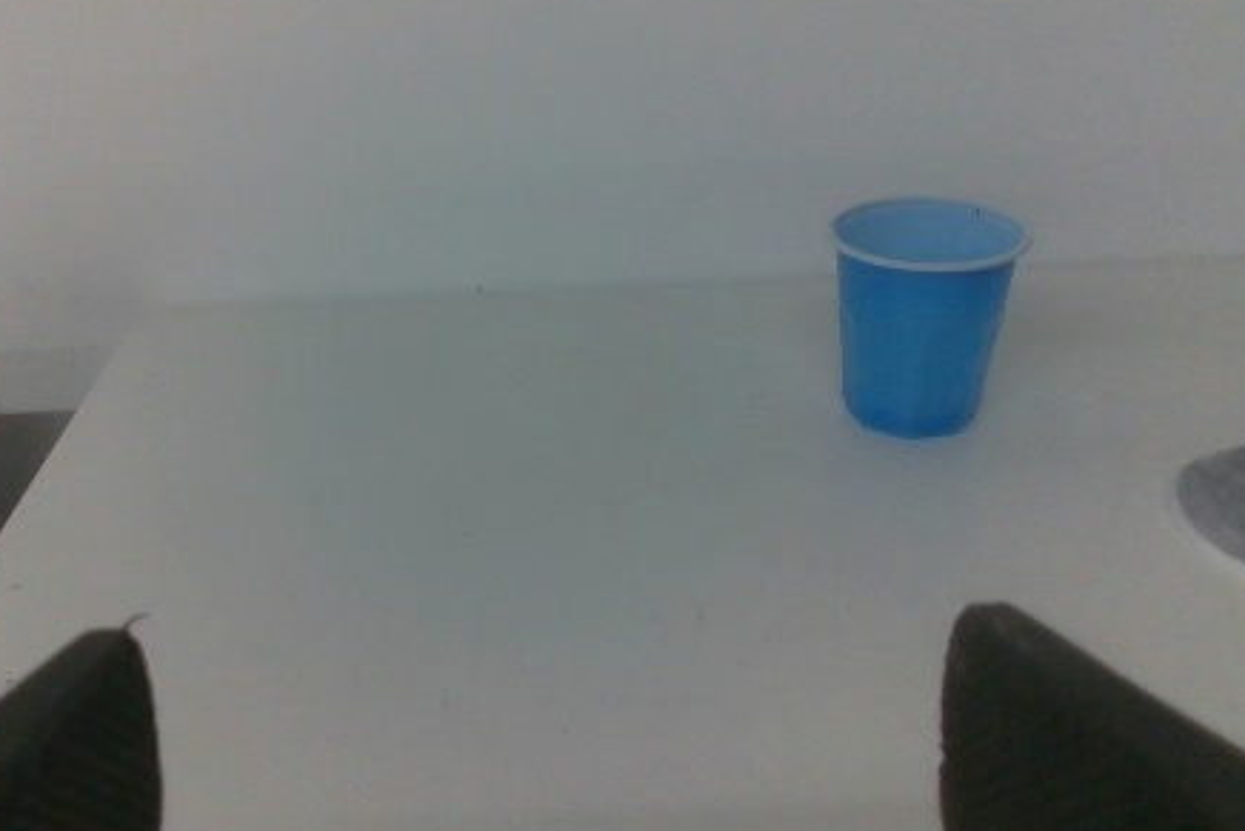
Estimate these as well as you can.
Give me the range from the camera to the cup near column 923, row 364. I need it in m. roughly 0.479 m
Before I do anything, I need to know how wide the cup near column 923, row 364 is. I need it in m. roughly 0.057 m
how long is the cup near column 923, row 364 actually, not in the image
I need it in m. roughly 0.095 m
